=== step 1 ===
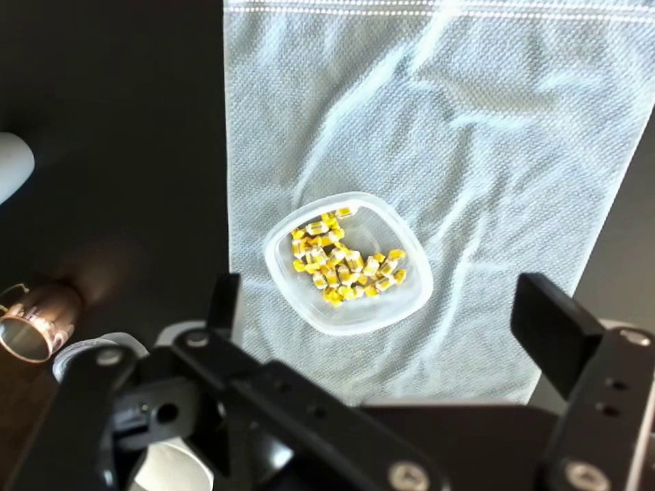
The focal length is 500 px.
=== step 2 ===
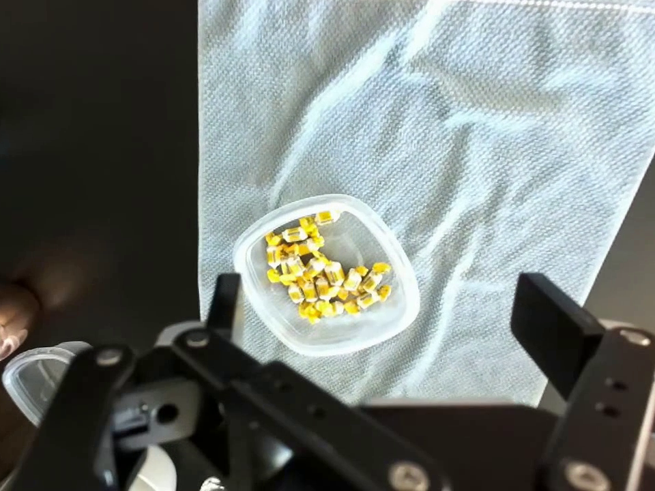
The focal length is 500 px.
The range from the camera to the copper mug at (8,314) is 0.636 meters.
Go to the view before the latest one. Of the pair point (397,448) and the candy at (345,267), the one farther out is the candy at (345,267).
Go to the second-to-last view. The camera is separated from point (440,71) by 0.494 meters.
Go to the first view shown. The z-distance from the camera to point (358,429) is 0.079 meters.
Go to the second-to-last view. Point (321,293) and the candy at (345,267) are 0.056 meters apart.
